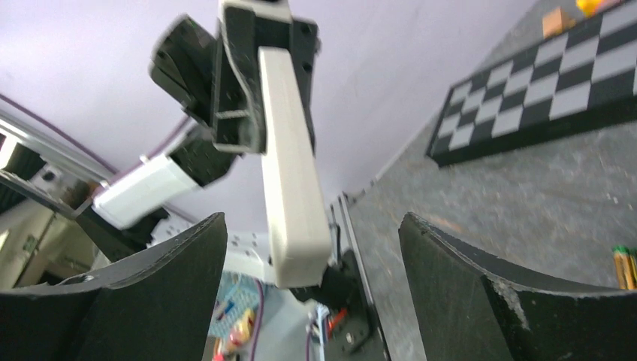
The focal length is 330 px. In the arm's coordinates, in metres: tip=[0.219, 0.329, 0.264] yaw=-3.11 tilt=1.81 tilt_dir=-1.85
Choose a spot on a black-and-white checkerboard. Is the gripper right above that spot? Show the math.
Black-and-white checkerboard: at (569, 75)
Going straight down, the gripper lands at: (313, 218)
Gap right in the picture: about 0.195 m
Gap up in the picture: about 0.256 m
Picture right, in the arm's axes = (cos(yaw), sin(yaw)) = (cos(-3.11), sin(-3.11)) = (-1.000, -0.032)
Picture up, in the arm's axes = (-sin(yaw), cos(yaw)) = (0.032, -1.000)
Move = gap right * picture right + gap up * picture up = 0.195 * (-1.000, -0.032) + 0.256 * (0.032, -1.000) = (-0.187, -0.262) m
New position = tip + move = (0.219, 0.329) + (-0.187, -0.262) = (0.032, 0.067) m
Length of the move = sqrt((-0.187)^2 + (-0.262)^2) = 0.322 m
Lined up (within 0.02 m)? 0.322 >= 0.02, so no
